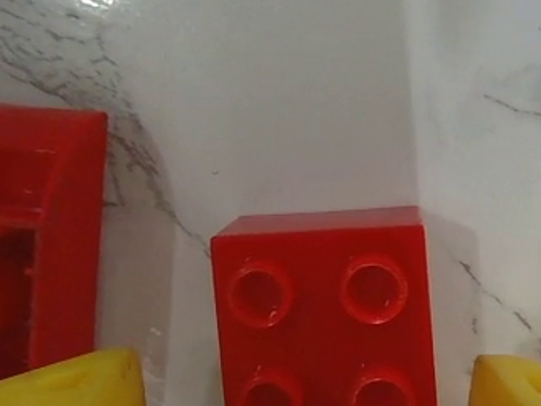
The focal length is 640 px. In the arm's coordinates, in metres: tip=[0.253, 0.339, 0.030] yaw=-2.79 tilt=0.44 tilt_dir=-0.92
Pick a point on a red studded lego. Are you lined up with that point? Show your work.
Red studded lego: pixel (329, 369)
Where the gripper would land: (308, 385)
Error right in the picture: about 0.003 m
Error up in the picture: about 0.003 m
Picture right, in the arm's axes = (cos(yaw), sin(yaw)) = (cos(-2.79), sin(-2.79)) = (-0.939, -0.344)
Picture up, in the arm's axes = (-sin(yaw), cos(yaw)) = (0.344, -0.939)
Move = error right * picture right + error up * picture up = 0.003 * (-0.939, -0.344) + 0.003 * (0.344, -0.939) = (-0.002, -0.004) m
New position = tip + move = (0.253, 0.339) + (-0.002, -0.004) = (0.251, 0.335) m
Distance to move = sqrt((-0.002)^2 + (-0.004)^2) = 0.004 m
Lined up (within 0.02 m)? 0.004 < 0.02, so yes
